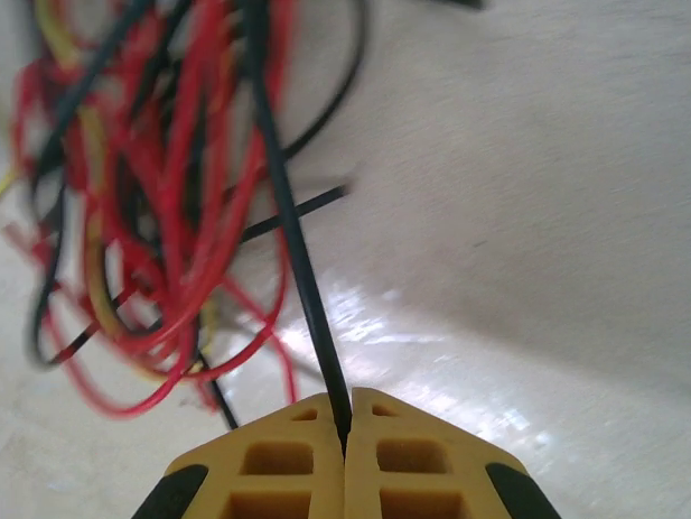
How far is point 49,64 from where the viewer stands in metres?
0.14

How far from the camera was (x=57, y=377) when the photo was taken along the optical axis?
18.7 cm

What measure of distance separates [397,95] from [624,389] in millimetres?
97

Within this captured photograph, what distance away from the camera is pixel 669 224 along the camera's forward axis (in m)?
0.10

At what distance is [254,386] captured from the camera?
153 mm

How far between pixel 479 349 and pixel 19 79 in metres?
0.19

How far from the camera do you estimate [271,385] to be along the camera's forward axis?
0.494 ft

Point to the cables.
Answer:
(178,155)

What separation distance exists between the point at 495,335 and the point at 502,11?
0.08 metres

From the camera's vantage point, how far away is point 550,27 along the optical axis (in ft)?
0.34

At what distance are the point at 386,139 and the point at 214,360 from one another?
9.7 centimetres

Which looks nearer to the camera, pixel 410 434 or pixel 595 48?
pixel 410 434

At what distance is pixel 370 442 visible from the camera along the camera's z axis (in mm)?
71

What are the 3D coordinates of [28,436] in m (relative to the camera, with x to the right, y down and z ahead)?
(-0.146, 0.081, 0.201)

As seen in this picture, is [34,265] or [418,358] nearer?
[418,358]

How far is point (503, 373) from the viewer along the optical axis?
123mm

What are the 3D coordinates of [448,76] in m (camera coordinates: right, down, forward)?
(0.027, -0.048, 0.115)

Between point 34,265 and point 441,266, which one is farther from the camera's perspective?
point 34,265
